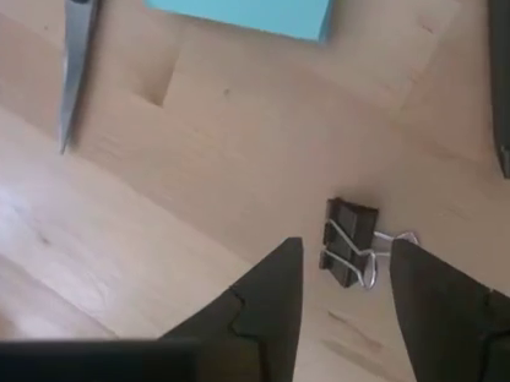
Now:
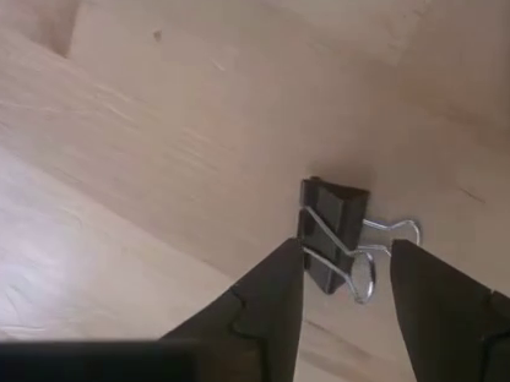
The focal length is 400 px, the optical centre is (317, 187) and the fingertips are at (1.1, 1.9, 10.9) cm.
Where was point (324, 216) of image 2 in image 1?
[343, 227]
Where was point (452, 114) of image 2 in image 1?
[440, 151]
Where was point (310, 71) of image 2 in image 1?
[335, 119]
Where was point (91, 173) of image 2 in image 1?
[172, 192]
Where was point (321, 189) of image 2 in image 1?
[342, 206]
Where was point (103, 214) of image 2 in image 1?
[178, 225]
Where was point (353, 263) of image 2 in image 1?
[366, 264]
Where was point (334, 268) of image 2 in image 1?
[351, 267]
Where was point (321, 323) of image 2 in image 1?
[339, 314]
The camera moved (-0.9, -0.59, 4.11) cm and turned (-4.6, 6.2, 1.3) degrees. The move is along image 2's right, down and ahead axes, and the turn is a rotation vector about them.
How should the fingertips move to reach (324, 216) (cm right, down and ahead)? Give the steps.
In image 1: (343, 227)
Lens distortion: small
Without the rotation = (343, 227) rotated by (4.6, -6.2, -1.3) degrees = (300, 195)
Shift in x = 300 - 324 = -24 px
Pixels from centre = 300 - 317 = -17 px
Depth = (focal length * move right - pixels from centre * move ahead) / shift = (400 * (-0.9) - (-17) * 4.11) / (-24) = (-360 - (-69.87)) / (-24) = -290.13 / (-24) = 12.1 cm
Right of the camera = (x - centre x) * depth / focal length = (324 - 317) * 12.1 / 400 = 0.2 cm
Down from the camera = (y - centre y) * depth / focal length = (216 - 187) * 12.1 / 400 = 0.9 cm
From the fingertips = (right, down, depth) - fingertips = (0.2, 0.9, 12.1) - (1.1, 1.9, 10.9) = (-0.9, -1.0, 1.2) cm
Is that point where the fingertips would close? maybe
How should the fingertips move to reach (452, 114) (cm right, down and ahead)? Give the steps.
In image 1: (440, 151)
Lens distortion: small
Without the rotation = (440, 151) rotated by (4.6, -6.2, -1.3) degrees = (394, 117)
Shift in x = 394 - 452 = -58 px
Pixels from centre = 394 - 317 = 77 px
Depth = (focal length * move right - pixels from centre * move ahead) / shift = (400 * (-0.9) - 77 * 4.11) / (-58) = (-360 - 316.47) / (-58) = -676.47 / (-58) = 11.7 cm
Right of the camera = (x - centre x) * depth / focal length = (452 - 317) * 11.7 / 400 = 3.9 cm
Down from the camera = (y - centre y) * depth / focal length = (114 - 187) * 11.7 / 400 = -2.1 cm
From the fingertips = (right, down, depth) - fingertips = (3.9, -2.1, 11.7) - (1.1, 1.9, 10.9) = (2.8, -4.0, 0.8) cm
Is that point where the fingertips would close? no
